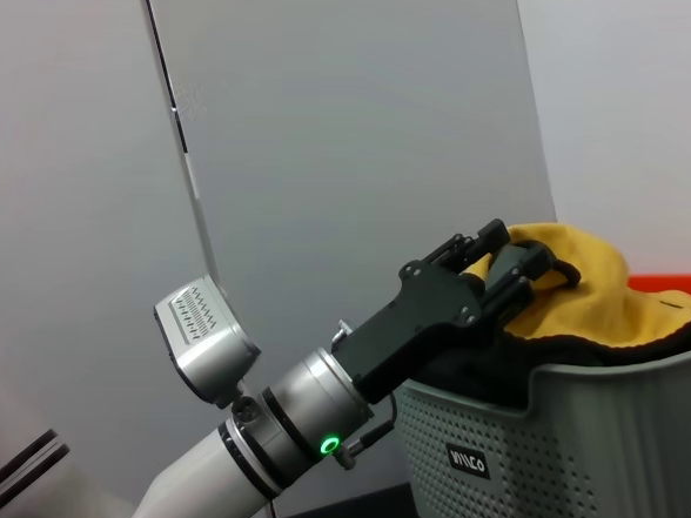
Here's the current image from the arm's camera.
Need depth of the spot at <71, 233> from the camera. In cm, please. Tell me briefly. Answer: Maybe 72.5 centimetres.
Is it the spot at <410, 305> or the spot at <328, 340> that's closer to the camera? Answer in a sentence. Answer: The closer one is the spot at <410, 305>.
The spot at <292, 0> — depth (cm)? Tell me briefly. Answer: Maybe 75.9 centimetres.
Checking: how far is the spot at <142, 371> from my camera right now (cm)? Answer in a sentence. Answer: It's roughly 74.1 centimetres from the lens.
In this image, which is closer: the spot at <66, 22> or the spot at <376, 335>? Tell me briefly. Answer: The spot at <376, 335>, by the look of it.
